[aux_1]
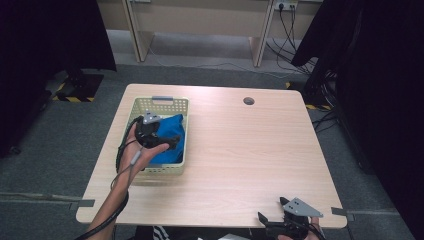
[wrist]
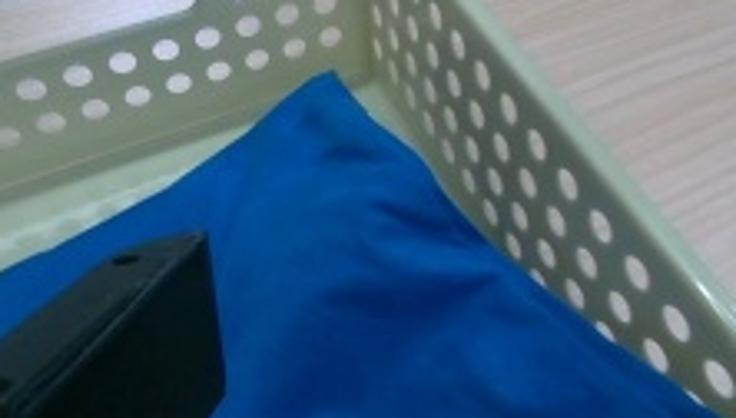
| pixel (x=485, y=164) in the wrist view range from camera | 22.3cm |
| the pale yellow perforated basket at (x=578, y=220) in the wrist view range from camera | 17.9cm |
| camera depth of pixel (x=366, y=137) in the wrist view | 21.1cm |
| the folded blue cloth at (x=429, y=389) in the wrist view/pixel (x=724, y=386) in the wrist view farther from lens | The folded blue cloth at (x=429, y=389) in the wrist view |
